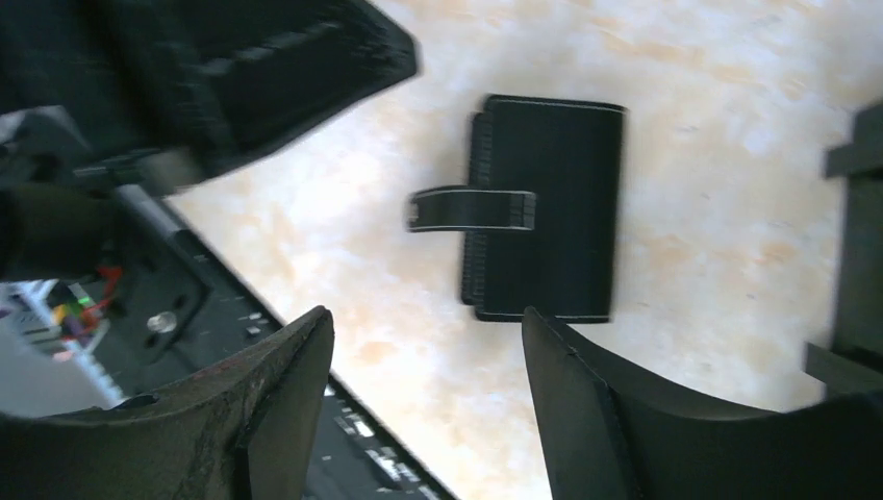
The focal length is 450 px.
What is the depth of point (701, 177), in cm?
22.1
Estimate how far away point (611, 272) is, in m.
0.21
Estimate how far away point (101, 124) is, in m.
0.08
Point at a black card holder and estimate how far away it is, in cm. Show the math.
Position in the image: (531, 210)
Endpoints: (505, 321), (521, 97)
Span in pixels = sqrt((521 - 505)^2 + (321 - 97)^2) = 225 px
Physical span: about 10.8 cm
Distance from the camera = focal length * physical span / span in pixels = 450 * 10.8 / 225 = 21.6 cm
